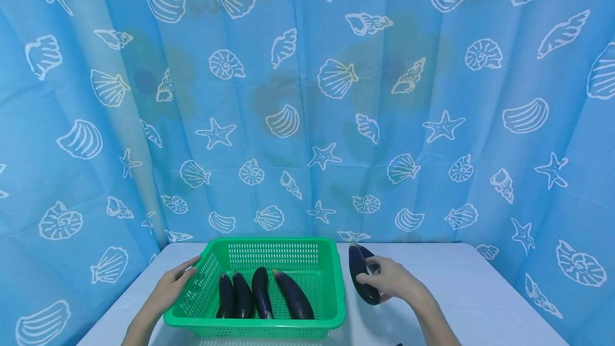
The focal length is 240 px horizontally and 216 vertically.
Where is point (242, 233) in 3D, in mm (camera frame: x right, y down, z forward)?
(-196, 218, 784)

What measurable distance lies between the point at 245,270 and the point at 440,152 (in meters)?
0.654

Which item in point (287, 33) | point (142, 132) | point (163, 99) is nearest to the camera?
point (287, 33)

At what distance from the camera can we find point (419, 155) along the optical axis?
2.190 ft

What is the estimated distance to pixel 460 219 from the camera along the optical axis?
748 millimetres

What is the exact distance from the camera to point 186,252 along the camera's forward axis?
75.8 cm

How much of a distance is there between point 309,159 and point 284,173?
3.70 inches

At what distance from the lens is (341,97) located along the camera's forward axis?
59.9 cm

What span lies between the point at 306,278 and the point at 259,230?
228 millimetres

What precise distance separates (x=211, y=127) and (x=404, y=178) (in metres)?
0.562

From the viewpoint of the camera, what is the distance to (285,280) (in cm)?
60.5

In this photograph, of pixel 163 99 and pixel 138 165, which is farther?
pixel 138 165

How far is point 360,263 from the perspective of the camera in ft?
1.745

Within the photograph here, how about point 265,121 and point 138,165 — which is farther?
point 138,165

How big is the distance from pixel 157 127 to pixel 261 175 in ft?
1.040

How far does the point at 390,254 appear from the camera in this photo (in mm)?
733

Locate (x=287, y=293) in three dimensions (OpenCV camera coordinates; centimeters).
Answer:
(-3.5, 30.6, 55.2)

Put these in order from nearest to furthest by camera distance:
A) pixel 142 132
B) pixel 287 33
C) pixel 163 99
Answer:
pixel 287 33 < pixel 163 99 < pixel 142 132

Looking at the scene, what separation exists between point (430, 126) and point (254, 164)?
1.622 ft

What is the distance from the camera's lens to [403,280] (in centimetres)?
40.2

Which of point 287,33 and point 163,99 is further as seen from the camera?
point 163,99

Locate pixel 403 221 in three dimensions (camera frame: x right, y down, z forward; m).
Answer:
(0.318, 0.167, 0.747)

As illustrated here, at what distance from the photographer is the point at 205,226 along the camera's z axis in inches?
30.72
